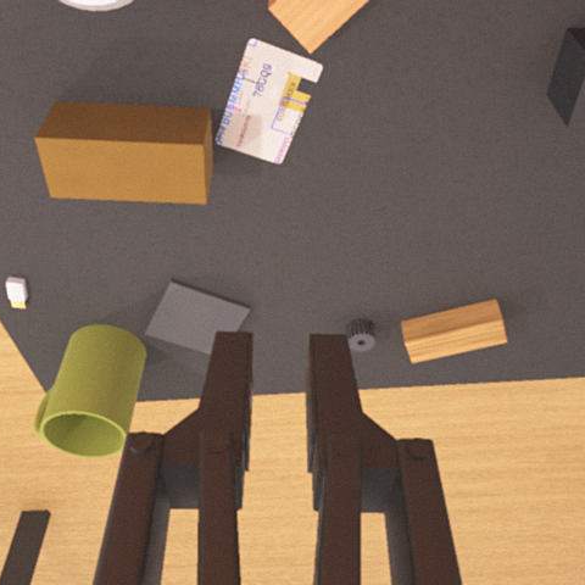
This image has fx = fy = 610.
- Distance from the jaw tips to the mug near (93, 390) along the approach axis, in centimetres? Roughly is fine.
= 24
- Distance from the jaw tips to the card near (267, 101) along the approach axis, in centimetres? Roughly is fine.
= 32
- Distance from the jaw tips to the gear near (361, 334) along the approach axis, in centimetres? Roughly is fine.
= 30
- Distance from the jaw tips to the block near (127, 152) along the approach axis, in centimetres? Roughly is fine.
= 27
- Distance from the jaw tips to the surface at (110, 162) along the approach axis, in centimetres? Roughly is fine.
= 27
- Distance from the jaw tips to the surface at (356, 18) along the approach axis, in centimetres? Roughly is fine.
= 32
